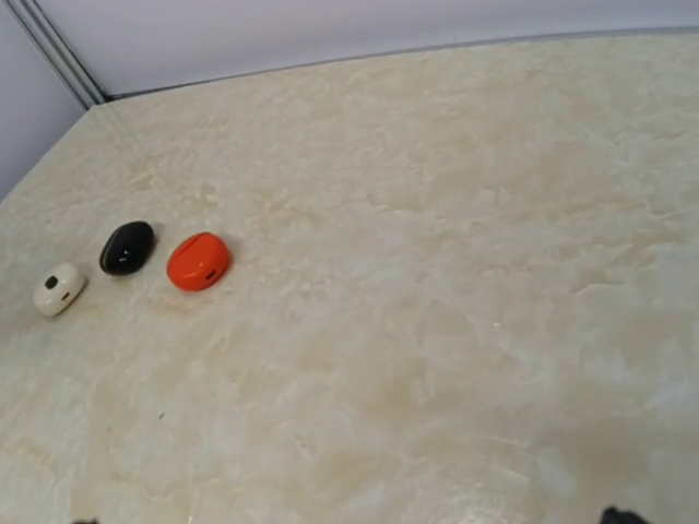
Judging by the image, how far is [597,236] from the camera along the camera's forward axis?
0.301m

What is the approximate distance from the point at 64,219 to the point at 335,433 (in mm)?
464

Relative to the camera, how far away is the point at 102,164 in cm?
65.7

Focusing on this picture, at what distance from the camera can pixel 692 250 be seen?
0.269 meters

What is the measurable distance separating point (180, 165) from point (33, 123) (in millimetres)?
439

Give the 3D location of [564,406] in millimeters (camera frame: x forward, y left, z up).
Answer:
(245, -102, -67)

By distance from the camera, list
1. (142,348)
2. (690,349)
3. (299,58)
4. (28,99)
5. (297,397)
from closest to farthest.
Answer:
(690,349) < (297,397) < (142,348) < (299,58) < (28,99)

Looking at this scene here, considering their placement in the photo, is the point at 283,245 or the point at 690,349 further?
the point at 283,245

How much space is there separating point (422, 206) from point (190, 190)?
0.246 meters

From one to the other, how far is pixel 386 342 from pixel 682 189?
0.197m

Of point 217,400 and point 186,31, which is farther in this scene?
point 186,31

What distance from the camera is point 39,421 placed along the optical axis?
1.249 ft

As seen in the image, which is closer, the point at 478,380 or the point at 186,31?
the point at 478,380

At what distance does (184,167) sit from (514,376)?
41.0 cm

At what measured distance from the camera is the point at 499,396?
0.860 feet

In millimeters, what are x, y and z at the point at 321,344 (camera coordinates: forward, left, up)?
(329, 13, -49)

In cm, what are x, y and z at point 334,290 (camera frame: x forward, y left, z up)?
(35.3, 0.6, -1.8)

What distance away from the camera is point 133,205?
1.784 feet

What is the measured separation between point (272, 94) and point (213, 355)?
33.5 cm

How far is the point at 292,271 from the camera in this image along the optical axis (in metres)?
0.381

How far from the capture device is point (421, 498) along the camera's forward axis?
0.243 m

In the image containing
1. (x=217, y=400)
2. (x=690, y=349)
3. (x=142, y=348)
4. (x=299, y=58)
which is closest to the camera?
(x=690, y=349)

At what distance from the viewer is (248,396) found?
12.71 inches
